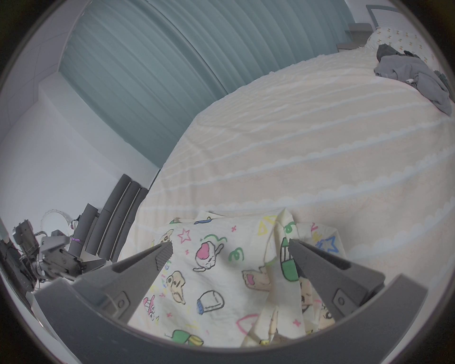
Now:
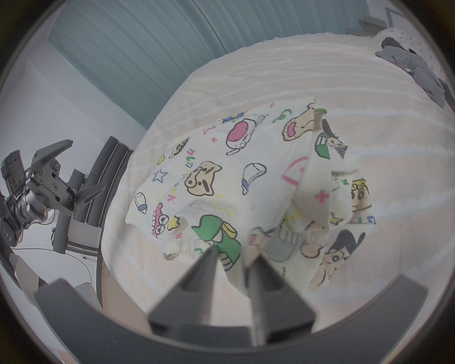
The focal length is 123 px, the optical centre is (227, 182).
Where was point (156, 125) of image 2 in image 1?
[161, 179]
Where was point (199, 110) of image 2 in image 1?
[197, 174]
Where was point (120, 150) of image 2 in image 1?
[133, 187]
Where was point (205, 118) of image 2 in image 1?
[201, 187]
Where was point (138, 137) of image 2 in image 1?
[150, 175]
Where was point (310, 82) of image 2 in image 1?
[308, 141]
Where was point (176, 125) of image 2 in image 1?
[177, 188]
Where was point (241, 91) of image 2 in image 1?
[236, 154]
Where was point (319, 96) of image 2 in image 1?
[319, 166]
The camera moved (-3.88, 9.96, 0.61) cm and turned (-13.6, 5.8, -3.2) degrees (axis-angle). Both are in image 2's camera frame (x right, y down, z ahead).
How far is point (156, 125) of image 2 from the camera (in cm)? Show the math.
Match in image 1: (161, 179)
Lens distortion: too large to triangulate
Depth: about 48.4 cm
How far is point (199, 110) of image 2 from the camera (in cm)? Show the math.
Match in image 1: (197, 174)
Lens distortion: too large to triangulate
Depth: about 32.8 cm
